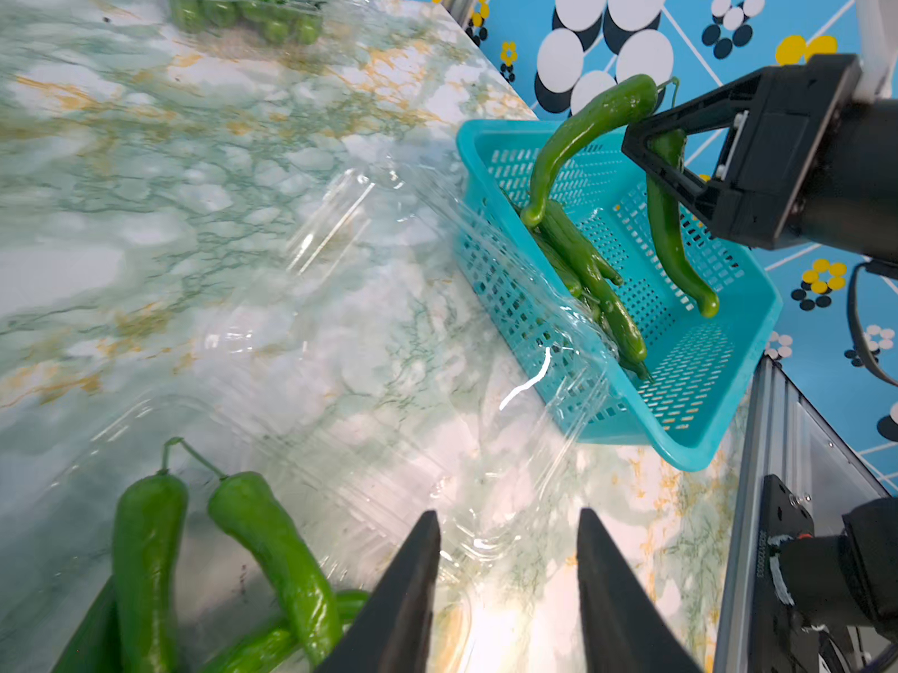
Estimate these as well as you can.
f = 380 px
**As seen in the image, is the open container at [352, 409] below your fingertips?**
no

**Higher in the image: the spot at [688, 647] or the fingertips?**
the fingertips

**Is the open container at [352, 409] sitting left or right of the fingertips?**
left

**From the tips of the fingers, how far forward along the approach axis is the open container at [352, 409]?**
approx. 5.0 inches

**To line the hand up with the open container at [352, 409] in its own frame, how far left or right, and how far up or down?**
left by 3.7 inches, down by 2.7 inches

